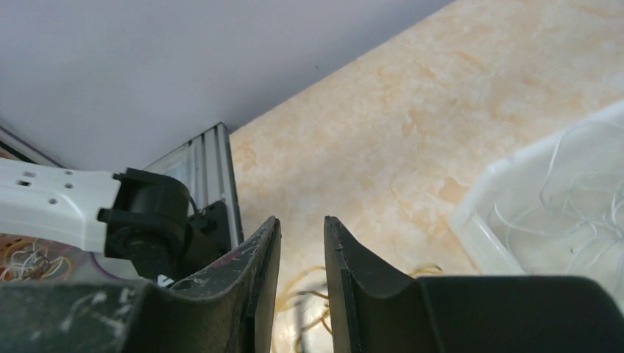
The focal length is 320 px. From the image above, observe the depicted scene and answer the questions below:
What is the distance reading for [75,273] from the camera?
0.51 metres

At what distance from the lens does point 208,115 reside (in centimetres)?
60.2

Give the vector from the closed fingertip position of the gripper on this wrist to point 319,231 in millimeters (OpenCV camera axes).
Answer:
(13, 40, 217)

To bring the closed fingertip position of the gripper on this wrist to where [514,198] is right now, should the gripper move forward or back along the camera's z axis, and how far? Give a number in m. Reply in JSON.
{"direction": "forward", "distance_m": 0.100}

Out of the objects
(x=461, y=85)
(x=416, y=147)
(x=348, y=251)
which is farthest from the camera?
(x=461, y=85)

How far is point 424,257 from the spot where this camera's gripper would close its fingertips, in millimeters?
190

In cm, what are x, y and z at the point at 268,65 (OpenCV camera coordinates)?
(-7.8, -20.3, 57.0)

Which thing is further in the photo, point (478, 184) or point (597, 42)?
point (597, 42)

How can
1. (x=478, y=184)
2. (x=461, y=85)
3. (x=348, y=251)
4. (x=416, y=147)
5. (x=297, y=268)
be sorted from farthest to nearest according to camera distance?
(x=461, y=85), (x=416, y=147), (x=297, y=268), (x=478, y=184), (x=348, y=251)

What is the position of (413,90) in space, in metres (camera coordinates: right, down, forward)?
(0.140, -0.123, 0.440)

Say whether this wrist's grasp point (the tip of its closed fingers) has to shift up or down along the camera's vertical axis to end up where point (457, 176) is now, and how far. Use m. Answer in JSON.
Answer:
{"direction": "up", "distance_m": 0.023}

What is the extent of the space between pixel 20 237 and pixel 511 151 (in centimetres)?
83.5

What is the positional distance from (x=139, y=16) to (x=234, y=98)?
0.19 metres

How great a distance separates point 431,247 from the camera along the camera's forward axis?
0.978ft

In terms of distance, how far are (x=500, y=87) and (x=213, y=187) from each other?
42.0cm

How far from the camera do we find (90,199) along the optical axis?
11.05 inches

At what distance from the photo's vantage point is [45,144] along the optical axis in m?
0.55

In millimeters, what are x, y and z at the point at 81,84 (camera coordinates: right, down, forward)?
(-373, -152, 507)

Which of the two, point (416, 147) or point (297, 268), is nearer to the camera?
point (297, 268)

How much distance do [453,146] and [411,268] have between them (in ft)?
0.49

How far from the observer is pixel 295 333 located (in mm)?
305

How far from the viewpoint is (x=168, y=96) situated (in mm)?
559

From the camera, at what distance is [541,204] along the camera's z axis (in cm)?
25.9

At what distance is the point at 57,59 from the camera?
1.561 ft

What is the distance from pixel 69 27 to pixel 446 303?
0.61 metres

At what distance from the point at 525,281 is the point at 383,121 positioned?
16.15 inches
